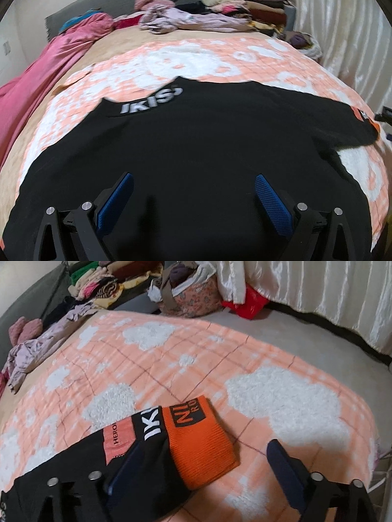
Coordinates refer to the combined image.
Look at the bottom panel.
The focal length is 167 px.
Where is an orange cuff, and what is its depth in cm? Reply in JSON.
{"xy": [201, 442], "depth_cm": 14.1}
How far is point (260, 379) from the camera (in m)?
0.19
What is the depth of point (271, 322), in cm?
113.7
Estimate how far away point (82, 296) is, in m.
0.94
